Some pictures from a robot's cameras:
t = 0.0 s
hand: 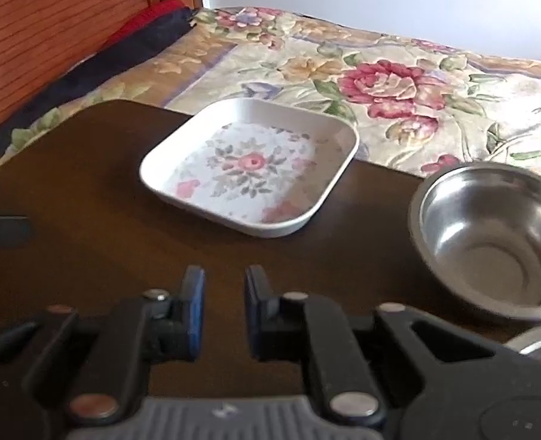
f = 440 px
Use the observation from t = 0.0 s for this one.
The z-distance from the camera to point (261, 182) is 339 millimetres.
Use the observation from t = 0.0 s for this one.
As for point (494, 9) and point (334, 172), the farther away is point (494, 9).
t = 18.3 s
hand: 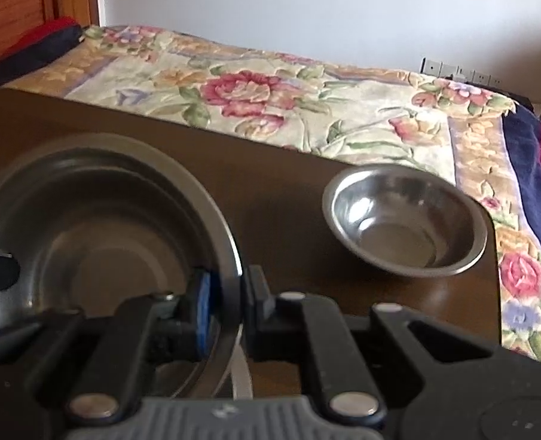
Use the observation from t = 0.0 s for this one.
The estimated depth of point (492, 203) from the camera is 278 millimetres.
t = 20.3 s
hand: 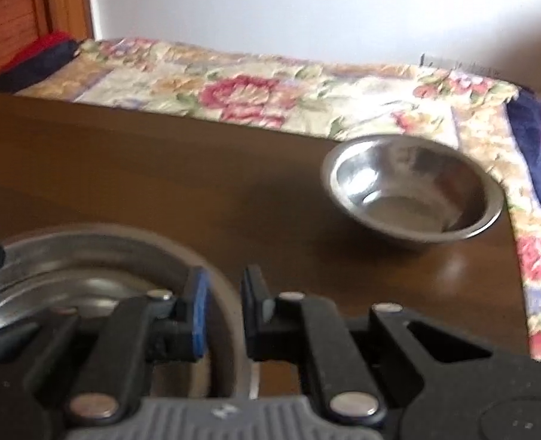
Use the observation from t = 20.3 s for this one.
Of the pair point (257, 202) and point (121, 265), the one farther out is point (257, 202).
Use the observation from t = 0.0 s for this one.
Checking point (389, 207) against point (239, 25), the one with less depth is point (389, 207).
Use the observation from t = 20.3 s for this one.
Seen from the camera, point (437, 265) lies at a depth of 291 millimetres.
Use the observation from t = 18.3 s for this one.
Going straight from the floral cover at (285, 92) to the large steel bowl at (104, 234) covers 1041 millimetres.
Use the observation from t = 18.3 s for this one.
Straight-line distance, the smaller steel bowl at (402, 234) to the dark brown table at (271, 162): 149 millimetres.
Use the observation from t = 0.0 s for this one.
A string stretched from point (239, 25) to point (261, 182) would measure 1011 millimetres.
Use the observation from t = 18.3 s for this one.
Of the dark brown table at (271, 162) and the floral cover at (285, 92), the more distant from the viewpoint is the floral cover.
